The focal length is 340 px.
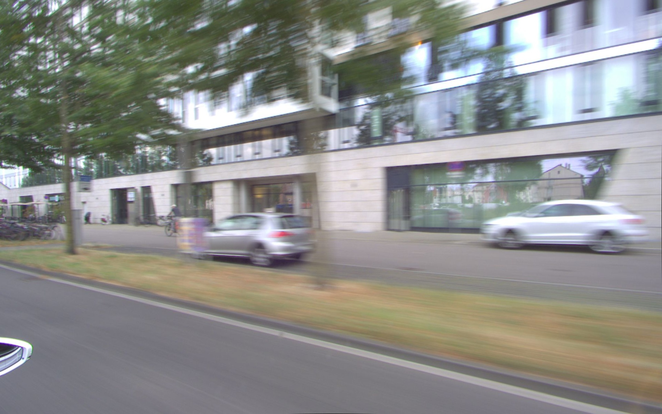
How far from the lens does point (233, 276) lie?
24.2 feet

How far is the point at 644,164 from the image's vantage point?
13.3 m

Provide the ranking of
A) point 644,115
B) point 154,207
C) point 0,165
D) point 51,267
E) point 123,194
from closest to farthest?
1. point 51,267
2. point 644,115
3. point 0,165
4. point 154,207
5. point 123,194

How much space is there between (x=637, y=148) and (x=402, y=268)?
38.3ft

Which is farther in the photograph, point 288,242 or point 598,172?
point 598,172

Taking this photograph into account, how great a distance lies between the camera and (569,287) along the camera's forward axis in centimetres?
665

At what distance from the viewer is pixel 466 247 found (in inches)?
496

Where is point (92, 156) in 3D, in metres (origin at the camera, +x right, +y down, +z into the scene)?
(-10.52, -2.40, 14.90)

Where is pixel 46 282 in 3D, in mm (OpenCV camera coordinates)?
(-6398, 1498, 7608)

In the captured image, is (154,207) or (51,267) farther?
(154,207)

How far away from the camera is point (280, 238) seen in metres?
8.95

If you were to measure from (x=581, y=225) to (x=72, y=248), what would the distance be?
16.5m

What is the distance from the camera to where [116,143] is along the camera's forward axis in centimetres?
1239

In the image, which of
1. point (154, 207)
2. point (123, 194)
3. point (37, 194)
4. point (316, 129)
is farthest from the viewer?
point (37, 194)

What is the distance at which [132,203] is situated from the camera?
32717 millimetres

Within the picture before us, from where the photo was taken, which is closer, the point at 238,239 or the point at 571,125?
the point at 238,239

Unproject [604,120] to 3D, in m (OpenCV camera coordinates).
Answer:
(11.38, -3.69, 14.10)

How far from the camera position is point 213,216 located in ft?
101

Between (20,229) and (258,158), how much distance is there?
45.4 feet

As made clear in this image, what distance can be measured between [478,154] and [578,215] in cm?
568

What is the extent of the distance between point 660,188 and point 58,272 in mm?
20155

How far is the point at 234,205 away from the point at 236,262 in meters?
17.5

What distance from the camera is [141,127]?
10257 mm
